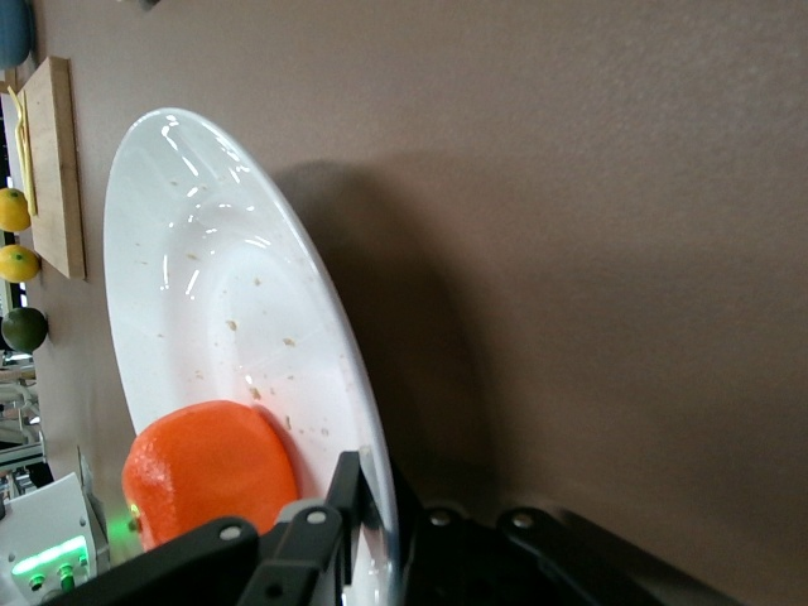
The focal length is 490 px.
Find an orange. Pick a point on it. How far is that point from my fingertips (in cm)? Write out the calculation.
Where the fingertips would meet: at (375, 482), depth ≈ 16.4 cm
Orange: at (207, 475), depth ≈ 18.3 cm
Ahead = object depth − fingertip depth = 18.3 − 16.4 = 1.9 cm
Right of the fingertips ≈ -6.4 cm
Down from the fingertips ≈ 0.4 cm
Straight-line distance = √(ahead² + right² + down²) = √(1.9² + (-6.4)² + 0.4²) = 6.7 cm
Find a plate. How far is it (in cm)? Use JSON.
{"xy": [215, 292], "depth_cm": 23.0}
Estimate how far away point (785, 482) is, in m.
0.090
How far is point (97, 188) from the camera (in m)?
0.475
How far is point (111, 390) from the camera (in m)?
0.524
